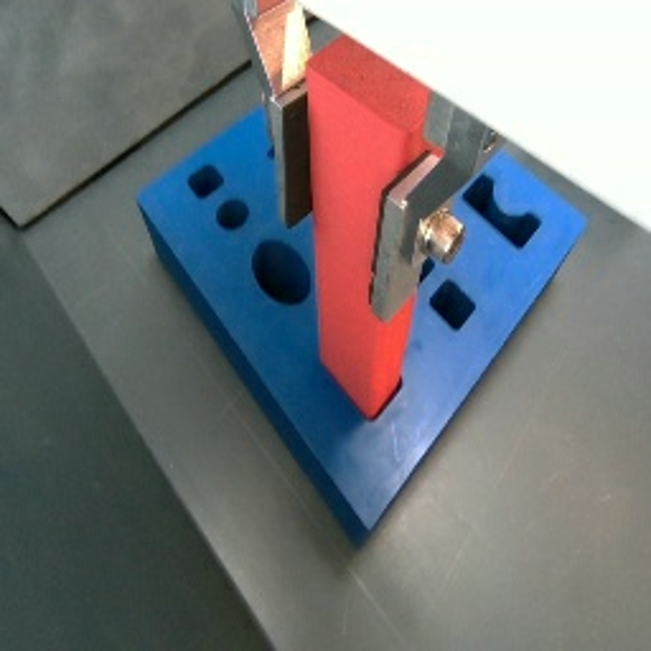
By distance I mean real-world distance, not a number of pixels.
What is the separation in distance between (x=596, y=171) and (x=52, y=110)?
0.398 metres

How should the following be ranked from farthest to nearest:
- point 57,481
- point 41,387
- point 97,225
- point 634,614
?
point 97,225 → point 634,614 → point 41,387 → point 57,481

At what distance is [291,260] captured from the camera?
274 mm

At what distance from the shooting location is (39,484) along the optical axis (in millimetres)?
155

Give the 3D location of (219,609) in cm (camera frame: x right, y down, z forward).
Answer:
(-5.0, 10.7, 20.1)

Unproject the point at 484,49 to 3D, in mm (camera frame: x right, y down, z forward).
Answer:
(29, -37, 69)

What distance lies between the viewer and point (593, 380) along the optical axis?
28.4 cm

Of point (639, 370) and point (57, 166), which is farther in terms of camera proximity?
point (57, 166)

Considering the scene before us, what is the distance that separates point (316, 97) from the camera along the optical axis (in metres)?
0.130

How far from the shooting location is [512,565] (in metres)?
0.234

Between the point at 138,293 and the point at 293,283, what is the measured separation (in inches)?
4.86

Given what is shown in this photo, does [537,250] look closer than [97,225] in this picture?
Yes

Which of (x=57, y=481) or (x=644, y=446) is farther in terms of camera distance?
(x=644, y=446)

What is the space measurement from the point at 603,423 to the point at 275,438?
8.84 inches

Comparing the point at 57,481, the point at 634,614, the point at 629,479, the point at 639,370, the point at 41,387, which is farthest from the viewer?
the point at 639,370

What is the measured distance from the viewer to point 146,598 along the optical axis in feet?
0.526

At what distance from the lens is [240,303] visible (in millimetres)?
246

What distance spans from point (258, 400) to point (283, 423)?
35mm

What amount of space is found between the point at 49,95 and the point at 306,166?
302 millimetres

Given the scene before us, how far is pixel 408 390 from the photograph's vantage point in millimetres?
224

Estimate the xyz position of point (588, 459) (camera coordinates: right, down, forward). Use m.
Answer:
(0.179, 0.065, 0.261)

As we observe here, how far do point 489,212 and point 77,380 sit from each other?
294mm

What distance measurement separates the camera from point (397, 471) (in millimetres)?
206
